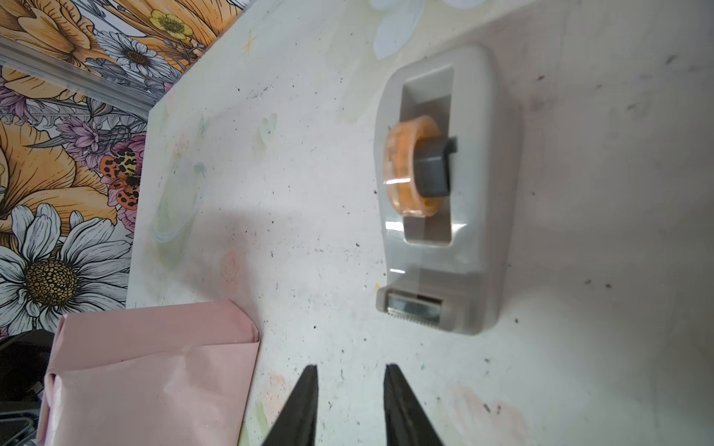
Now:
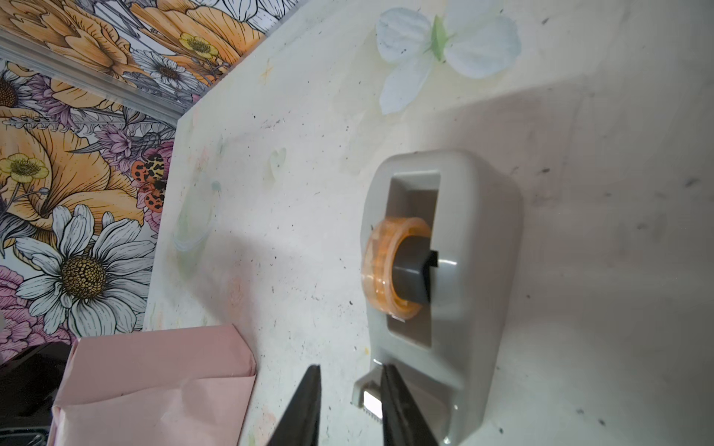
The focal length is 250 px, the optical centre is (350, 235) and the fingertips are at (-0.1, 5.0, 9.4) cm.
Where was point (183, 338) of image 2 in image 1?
[178, 312]
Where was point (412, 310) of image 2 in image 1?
[432, 208]
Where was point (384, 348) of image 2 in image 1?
[403, 261]
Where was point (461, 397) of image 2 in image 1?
[482, 282]
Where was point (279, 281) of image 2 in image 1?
[279, 244]
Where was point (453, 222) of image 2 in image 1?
[471, 105]
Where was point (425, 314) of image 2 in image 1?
[444, 210]
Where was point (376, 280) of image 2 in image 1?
[399, 181]
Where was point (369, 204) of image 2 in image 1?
[382, 114]
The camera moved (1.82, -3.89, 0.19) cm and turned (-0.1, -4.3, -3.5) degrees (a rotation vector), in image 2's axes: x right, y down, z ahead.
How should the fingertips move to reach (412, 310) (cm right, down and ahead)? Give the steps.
Same point in image 1: (432, 208)
Lens distortion: small
Without the rotation = (432, 208) rotated by (0.1, 4.3, 3.5) degrees = (455, 213)
Shift in y = 213 − 310 = -97 px
Pixels from centre = 213 − 235 = -22 px
Depth = (focal length × move down − pixels from centre × move ahead) ÷ shift = (250 × (-3.89) − (-22) × 0.19) ÷ (-97) = (-972.5 − (-4.18)) ÷ (-97) = -968.32 ÷ (-97) = 10.0 cm
Right of the camera ≈ 2.5 cm
Down from the camera ≈ 2.8 cm
Offset = (right, down, depth) − fingertips = (2.5, 2.8, 10.0) − (-0.1, 5.0, 9.4) = (2.6, -2.2, 0.6) cm
Between the fingers? maybe
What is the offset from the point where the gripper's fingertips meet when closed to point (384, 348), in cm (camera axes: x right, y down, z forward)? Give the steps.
Same point in image 1: (403, 261)
Lens distortion: small
Without the rotation = (403, 261) rotated by (0.1, 4.3, 3.5) degrees = (421, 265)
Shift in y = 265 − 348 = -83 px
Pixels from centre = 265 − 235 = 30 px
Depth = (focal length × move down − pixels from centre × move ahead) ÷ shift = (250 × (-3.89) − 30 × 0.19) ÷ (-83) = (-972.5 − 5.7) ÷ (-83) = -978.2 ÷ (-83) = 11.8 cm
Right of the camera ≈ 1.6 cm
Down from the camera ≈ 5.0 cm
Offset = (right, down, depth) − fingertips = (1.6, 5.0, 11.8) − (-0.1, 5.0, 9.4) = (1.7, 0.0, 2.4) cm
Between the fingers? no
